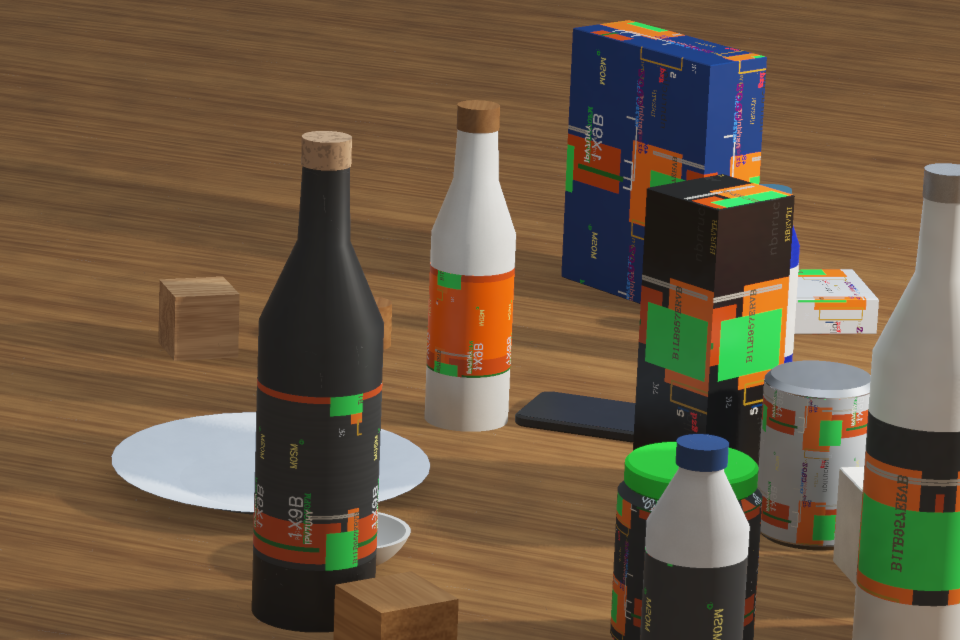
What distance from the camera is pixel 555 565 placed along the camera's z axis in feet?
8.18

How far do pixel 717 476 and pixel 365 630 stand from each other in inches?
8.96

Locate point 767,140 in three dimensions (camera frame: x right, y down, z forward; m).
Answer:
(0.271, -0.169, 3.651)

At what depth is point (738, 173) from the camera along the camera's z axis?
3.04 m

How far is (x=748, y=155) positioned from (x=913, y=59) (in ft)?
3.37

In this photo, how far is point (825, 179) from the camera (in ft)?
11.53

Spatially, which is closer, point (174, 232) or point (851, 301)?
point (851, 301)

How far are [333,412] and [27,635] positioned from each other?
0.23m

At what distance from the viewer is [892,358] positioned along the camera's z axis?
7.560 feet

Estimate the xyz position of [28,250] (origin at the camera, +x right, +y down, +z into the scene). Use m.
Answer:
(-0.370, -0.057, 3.174)

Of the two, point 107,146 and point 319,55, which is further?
point 319,55

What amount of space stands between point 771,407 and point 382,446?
296mm

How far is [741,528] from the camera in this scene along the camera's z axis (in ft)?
7.29

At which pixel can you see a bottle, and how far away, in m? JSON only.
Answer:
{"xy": [471, 285], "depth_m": 2.725}

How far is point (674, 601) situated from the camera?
2220 mm

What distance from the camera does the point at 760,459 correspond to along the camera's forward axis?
2.55 metres

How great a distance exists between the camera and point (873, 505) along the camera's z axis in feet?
7.66
